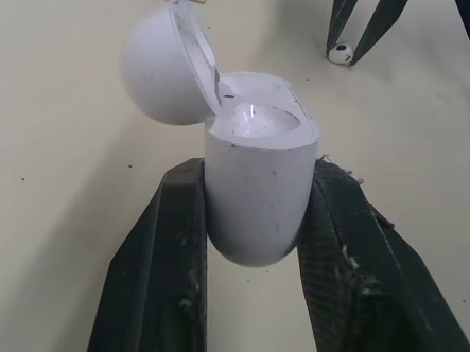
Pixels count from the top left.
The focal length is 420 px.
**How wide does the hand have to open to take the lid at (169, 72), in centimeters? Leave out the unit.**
1.9

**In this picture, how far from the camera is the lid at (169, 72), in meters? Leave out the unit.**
0.075

